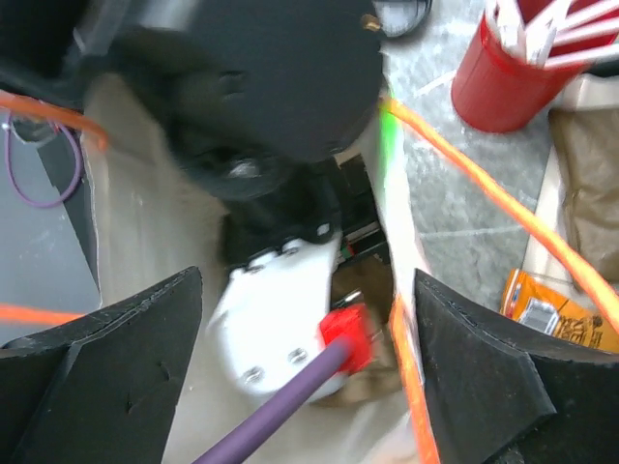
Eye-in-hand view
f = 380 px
### How far forward until the jaws are level with the orange snack packet at x=534, y=304? Give it in centimetres. Format: JSON
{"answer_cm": 10.8}

### Tell me the sideways offset of the orange snack packet at x=534, y=304 relative to the end effector. Give it in centimetres. Format: JSON Positive means left.
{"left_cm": -22.6}

